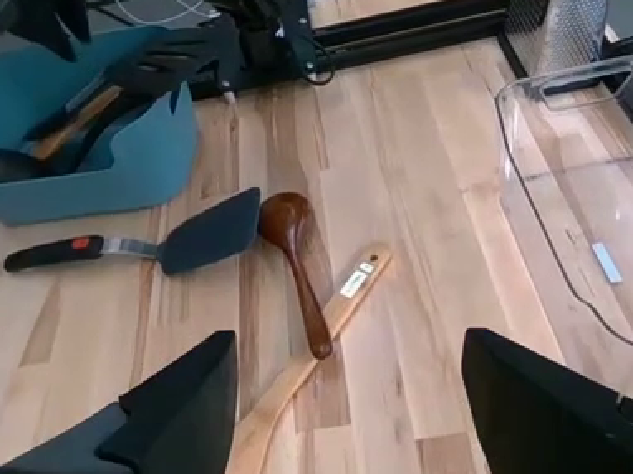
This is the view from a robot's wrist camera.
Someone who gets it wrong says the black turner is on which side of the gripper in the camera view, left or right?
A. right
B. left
A. right
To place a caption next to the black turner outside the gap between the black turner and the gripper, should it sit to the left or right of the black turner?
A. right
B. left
B. left
